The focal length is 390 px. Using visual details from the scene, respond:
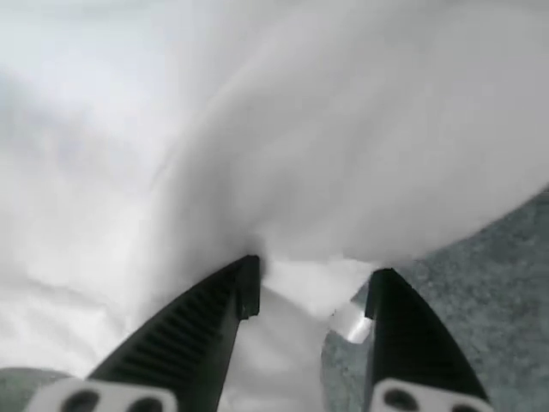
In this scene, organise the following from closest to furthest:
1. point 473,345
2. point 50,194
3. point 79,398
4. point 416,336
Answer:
point 79,398 < point 416,336 < point 50,194 < point 473,345

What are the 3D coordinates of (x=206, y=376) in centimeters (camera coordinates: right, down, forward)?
(-1.7, 3.8, 8.6)

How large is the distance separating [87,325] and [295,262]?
0.247 ft

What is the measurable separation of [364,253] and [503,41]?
0.233ft

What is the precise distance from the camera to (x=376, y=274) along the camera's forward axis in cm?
12.1

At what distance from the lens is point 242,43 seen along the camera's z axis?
0.10m

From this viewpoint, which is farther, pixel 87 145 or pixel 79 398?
pixel 87 145

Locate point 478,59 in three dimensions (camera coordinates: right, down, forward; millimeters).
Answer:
(53, -40, 105)

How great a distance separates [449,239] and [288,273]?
0.179 ft

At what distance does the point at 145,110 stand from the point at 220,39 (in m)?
0.03

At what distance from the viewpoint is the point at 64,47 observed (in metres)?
0.10

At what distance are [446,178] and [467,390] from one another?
0.06 m

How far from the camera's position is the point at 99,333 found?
5.32 inches

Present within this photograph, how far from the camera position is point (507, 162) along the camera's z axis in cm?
11.6

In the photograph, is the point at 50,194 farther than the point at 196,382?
Yes

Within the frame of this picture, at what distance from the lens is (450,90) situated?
0.11 meters

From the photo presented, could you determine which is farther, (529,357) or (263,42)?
(529,357)

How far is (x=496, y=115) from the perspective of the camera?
111mm

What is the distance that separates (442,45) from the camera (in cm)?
10.4

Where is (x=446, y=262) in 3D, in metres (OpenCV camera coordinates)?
(0.056, 0.019, 0.132)

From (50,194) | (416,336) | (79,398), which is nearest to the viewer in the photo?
(79,398)

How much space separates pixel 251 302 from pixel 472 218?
76 mm

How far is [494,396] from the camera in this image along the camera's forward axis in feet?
0.53
